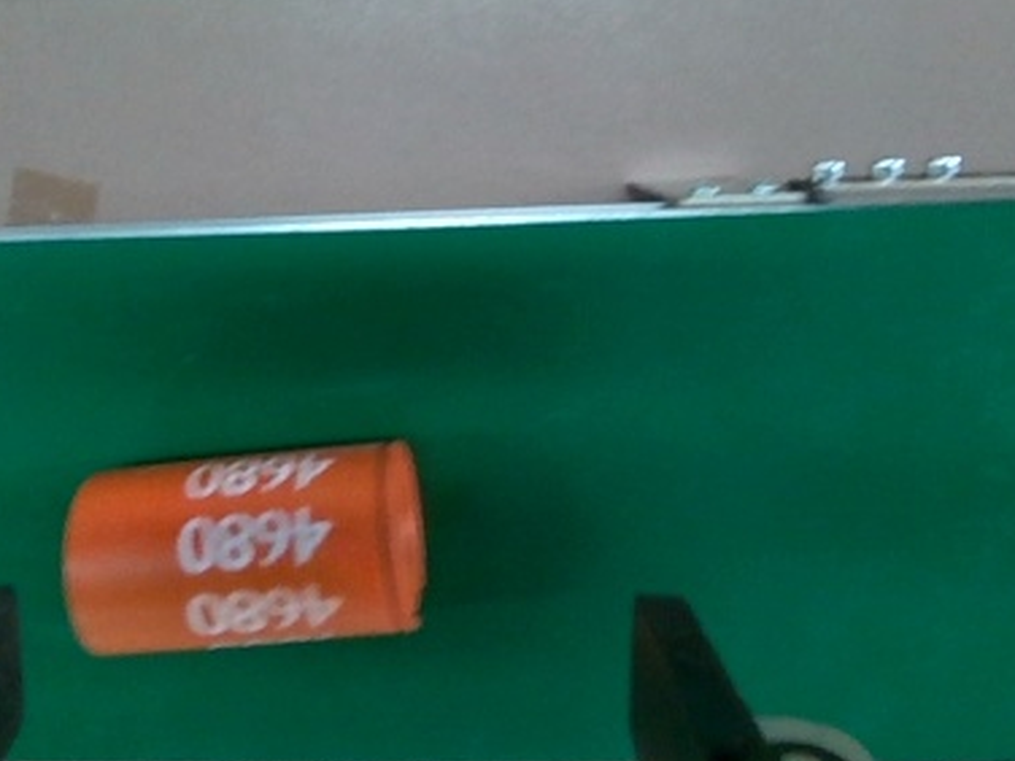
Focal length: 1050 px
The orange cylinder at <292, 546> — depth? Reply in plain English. Along the camera's viewing axis, the orange cylinder at <292, 546> is 228 mm out.
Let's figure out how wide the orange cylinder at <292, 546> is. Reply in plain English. A grasp on the orange cylinder at <292, 546> requires a jaw opening of about 41 mm.
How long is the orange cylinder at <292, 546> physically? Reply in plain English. At its longest, the orange cylinder at <292, 546> measures roughly 82 mm.
